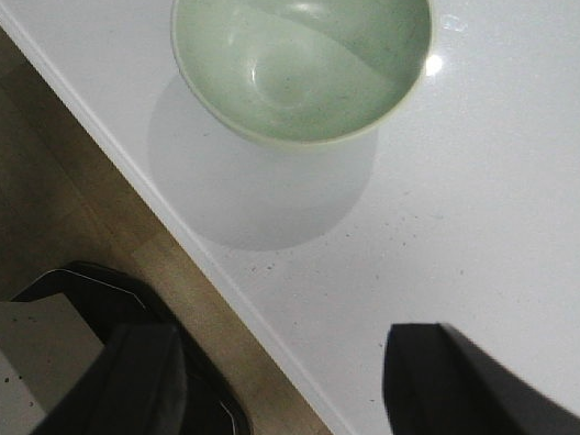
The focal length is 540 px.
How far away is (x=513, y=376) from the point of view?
9.2 centimetres

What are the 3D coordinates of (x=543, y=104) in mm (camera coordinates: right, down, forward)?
(154, -68, 338)

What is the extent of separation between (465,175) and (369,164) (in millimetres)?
56

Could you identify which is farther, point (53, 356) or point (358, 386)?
point (53, 356)

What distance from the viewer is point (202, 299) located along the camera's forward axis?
1131mm

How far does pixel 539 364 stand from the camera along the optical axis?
300 mm

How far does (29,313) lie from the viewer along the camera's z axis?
2.582 feet

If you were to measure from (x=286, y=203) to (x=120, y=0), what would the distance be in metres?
0.171

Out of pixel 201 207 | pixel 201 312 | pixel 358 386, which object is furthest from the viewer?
pixel 201 312

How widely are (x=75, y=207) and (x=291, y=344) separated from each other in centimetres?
101.4

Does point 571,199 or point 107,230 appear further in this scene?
point 107,230

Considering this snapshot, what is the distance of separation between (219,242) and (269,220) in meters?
0.032

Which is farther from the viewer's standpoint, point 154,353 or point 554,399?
point 554,399

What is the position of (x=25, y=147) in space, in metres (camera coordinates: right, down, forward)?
(-0.603, -0.159, 1.223)

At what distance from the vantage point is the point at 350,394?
11.54 inches

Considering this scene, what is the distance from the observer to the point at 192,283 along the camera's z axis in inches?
44.98

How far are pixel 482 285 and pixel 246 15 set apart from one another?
0.203 m

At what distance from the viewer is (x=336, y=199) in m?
0.318

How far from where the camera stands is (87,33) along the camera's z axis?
1.117 ft

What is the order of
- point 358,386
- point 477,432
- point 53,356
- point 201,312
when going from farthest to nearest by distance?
point 201,312 > point 53,356 > point 358,386 > point 477,432

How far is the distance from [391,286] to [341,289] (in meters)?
0.029

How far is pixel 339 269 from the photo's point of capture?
0.309m

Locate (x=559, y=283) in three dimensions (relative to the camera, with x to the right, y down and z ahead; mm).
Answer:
(151, 37, 311)
